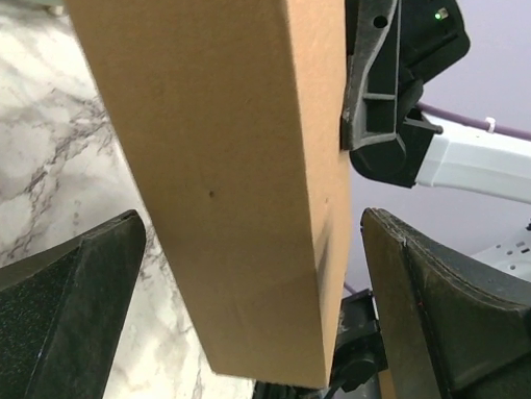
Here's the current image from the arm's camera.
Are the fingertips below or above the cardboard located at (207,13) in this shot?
below

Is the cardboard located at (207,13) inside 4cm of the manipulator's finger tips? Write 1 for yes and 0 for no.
0

